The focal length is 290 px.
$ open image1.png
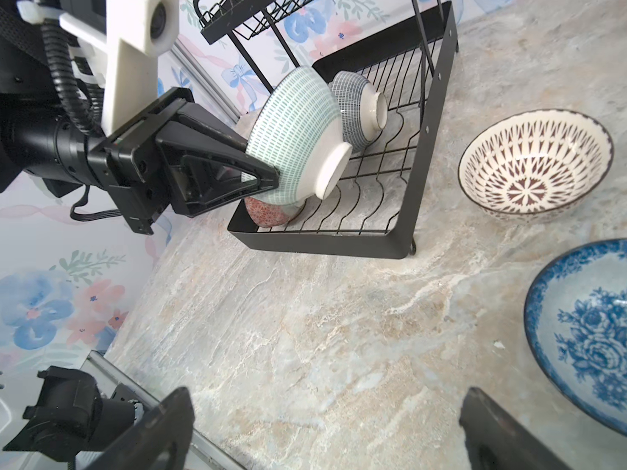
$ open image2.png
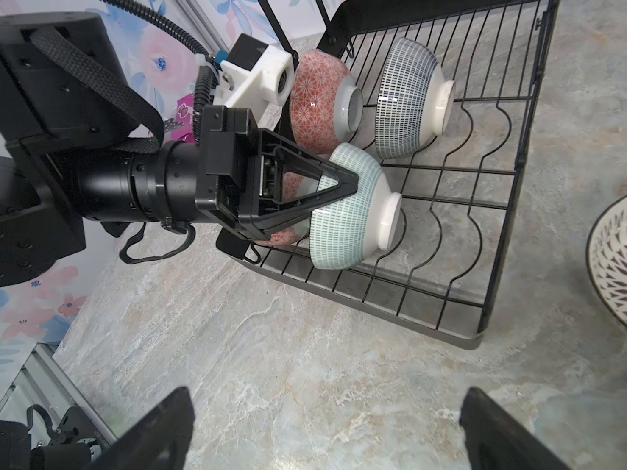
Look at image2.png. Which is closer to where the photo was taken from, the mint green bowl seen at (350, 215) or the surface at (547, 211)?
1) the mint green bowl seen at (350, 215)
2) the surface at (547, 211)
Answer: 1
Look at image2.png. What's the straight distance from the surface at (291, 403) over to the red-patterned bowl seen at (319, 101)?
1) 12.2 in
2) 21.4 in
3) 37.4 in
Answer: 1
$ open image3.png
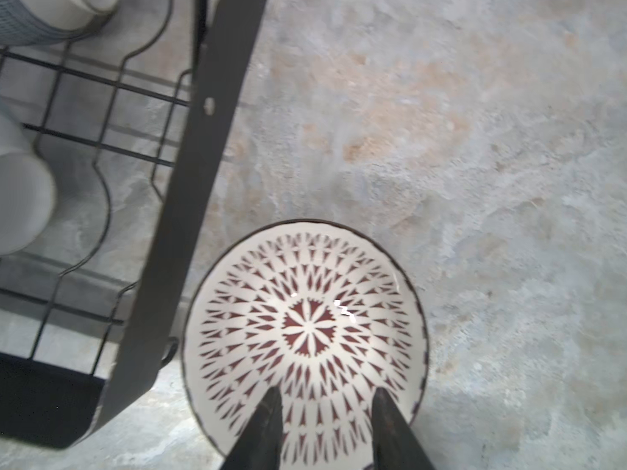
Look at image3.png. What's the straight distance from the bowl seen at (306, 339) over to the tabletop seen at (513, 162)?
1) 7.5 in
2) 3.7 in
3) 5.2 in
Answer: 1
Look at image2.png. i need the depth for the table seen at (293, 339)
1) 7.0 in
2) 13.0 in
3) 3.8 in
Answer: 2
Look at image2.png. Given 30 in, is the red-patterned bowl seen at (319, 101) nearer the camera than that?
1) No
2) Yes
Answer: 2
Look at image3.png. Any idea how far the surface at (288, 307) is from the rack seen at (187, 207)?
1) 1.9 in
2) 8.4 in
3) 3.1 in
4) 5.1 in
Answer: 3
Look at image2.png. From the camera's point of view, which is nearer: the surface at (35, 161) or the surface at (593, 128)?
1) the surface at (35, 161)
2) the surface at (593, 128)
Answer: 1
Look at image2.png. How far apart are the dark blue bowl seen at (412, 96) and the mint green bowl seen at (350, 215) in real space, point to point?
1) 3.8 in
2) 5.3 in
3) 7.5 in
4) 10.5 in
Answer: 2
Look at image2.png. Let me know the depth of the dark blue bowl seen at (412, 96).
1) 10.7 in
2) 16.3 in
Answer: 1
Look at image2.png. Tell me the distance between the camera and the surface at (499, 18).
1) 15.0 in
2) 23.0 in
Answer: 1
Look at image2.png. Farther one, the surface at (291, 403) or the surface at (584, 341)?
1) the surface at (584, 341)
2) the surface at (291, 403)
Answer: 2
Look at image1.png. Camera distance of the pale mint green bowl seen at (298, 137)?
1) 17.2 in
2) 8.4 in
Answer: 2
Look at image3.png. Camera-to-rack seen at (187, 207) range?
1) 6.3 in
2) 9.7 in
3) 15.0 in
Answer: 1
